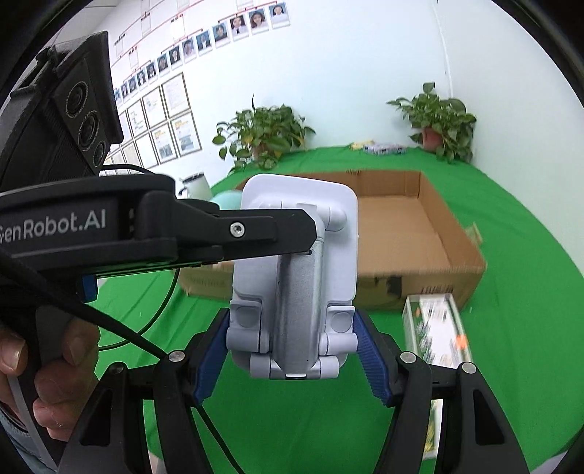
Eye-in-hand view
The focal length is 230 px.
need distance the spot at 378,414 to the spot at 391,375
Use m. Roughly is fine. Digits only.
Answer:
0.16
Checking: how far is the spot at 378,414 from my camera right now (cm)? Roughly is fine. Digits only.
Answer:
17
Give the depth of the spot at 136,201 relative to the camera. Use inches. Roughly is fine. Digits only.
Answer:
2
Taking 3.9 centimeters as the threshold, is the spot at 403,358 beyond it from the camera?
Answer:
yes
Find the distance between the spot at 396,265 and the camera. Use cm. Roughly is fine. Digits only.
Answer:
32
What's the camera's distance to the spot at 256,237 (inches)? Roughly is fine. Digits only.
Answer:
3
